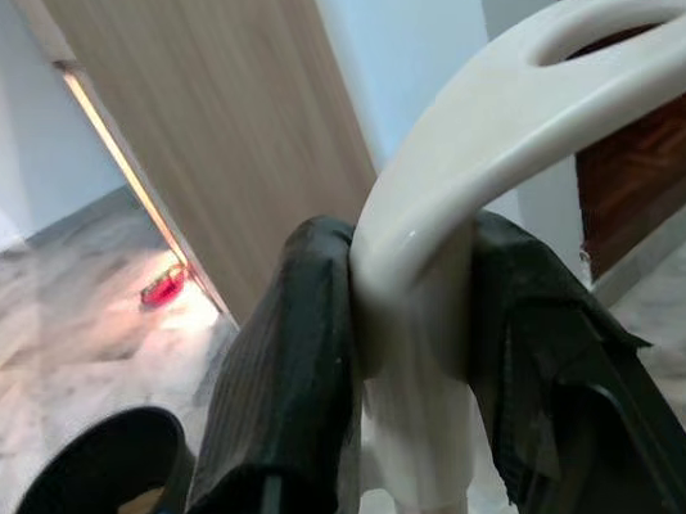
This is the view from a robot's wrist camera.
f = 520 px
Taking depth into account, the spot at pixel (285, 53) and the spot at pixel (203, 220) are 37.1cm apart.
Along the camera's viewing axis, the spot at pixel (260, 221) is 112.3cm out.
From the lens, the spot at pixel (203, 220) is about 106.0cm away.
